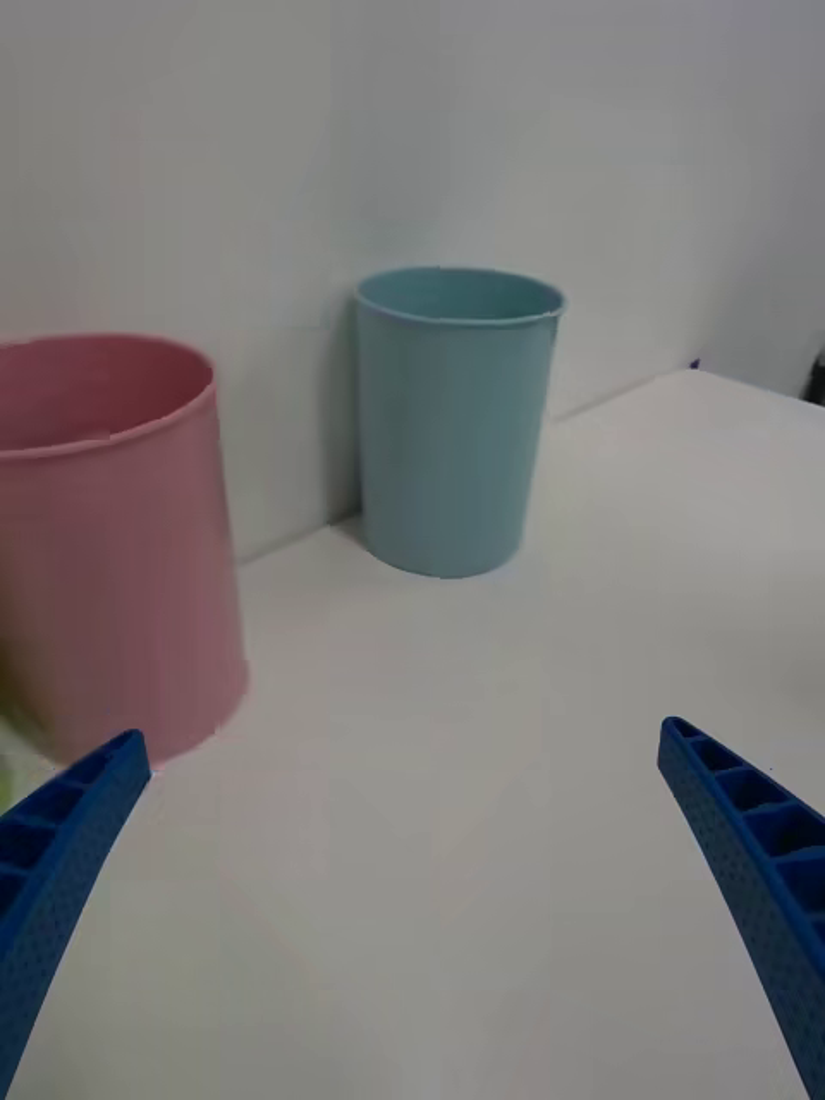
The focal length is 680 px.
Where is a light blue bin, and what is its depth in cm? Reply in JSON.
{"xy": [451, 391], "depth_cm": 48.1}
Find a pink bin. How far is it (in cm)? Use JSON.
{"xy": [119, 574], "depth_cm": 33.6}
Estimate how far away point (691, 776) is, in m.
0.129
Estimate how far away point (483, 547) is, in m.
0.569
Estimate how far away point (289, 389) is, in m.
0.537
